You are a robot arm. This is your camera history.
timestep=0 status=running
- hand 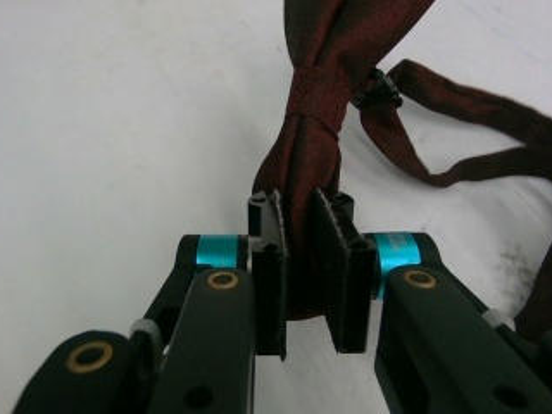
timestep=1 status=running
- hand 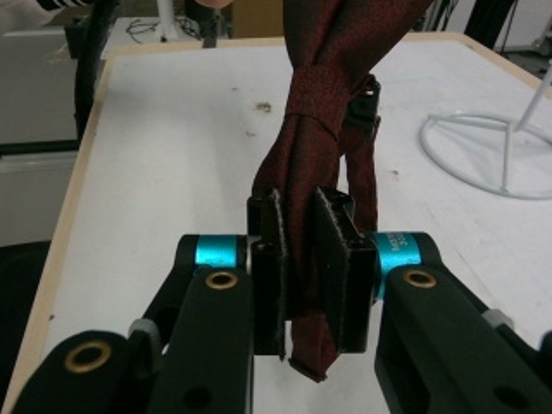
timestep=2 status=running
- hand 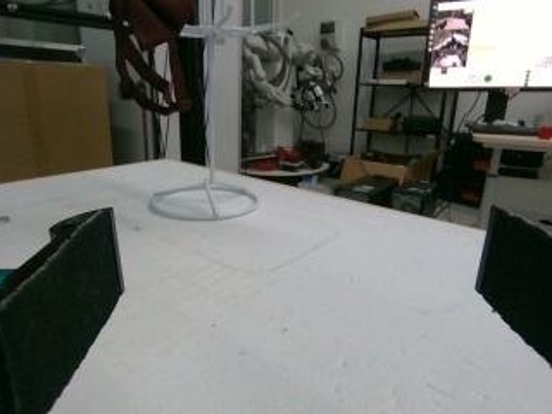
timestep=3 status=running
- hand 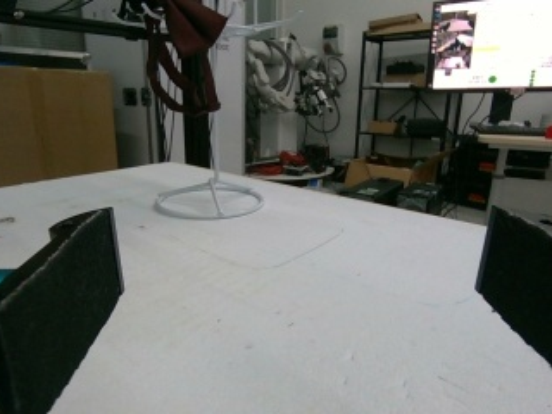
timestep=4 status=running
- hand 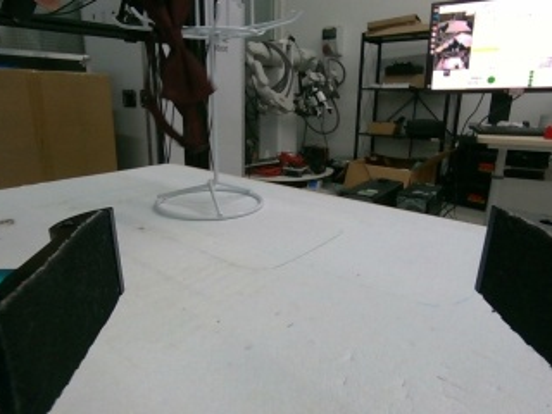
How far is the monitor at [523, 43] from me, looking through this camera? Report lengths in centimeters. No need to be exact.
~148cm.
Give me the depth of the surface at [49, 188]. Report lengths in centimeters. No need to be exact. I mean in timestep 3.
~54cm.
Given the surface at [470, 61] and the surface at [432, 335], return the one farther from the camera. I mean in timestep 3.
The surface at [470, 61].
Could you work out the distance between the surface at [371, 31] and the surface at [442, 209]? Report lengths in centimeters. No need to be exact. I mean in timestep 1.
~22cm.
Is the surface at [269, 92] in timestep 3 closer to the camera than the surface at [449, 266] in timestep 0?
No.
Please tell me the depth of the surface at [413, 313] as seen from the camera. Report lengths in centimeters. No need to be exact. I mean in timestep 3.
~24cm.
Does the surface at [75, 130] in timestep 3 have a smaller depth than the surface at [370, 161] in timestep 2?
Yes.
